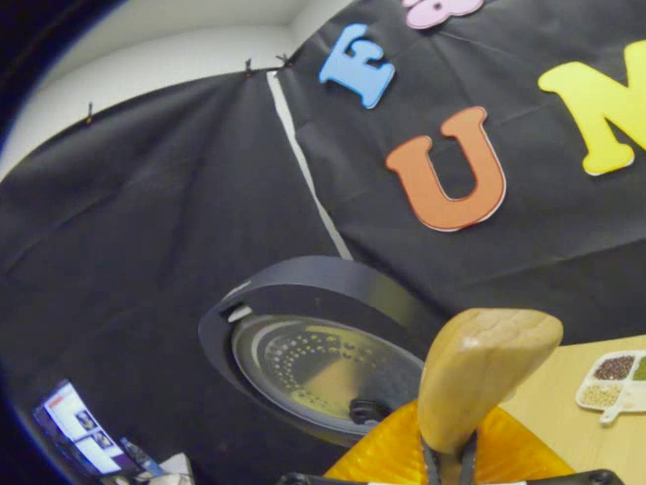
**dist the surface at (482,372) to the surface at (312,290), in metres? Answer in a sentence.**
Measured point to point, the surface at (482,372) and the surface at (312,290) are 0.12 m apart.

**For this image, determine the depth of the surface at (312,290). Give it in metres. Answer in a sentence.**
From the lens, the surface at (312,290) is about 0.18 m away.

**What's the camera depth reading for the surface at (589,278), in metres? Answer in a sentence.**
The z-distance from the camera to the surface at (589,278) is 0.46 m.

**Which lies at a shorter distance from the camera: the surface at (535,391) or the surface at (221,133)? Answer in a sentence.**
Of the surface at (221,133) and the surface at (535,391), the one nearer the lens is the surface at (535,391).

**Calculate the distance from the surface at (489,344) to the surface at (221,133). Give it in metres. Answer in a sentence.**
In the real scene, the surface at (489,344) and the surface at (221,133) are separated by 1.11 m, point to point.

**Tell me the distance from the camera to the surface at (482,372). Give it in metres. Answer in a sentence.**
The scene depth at the surface at (482,372) is 0.07 m.

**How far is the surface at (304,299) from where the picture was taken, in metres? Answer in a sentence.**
From the viewpoint of this photo, the surface at (304,299) is 0.18 m away.

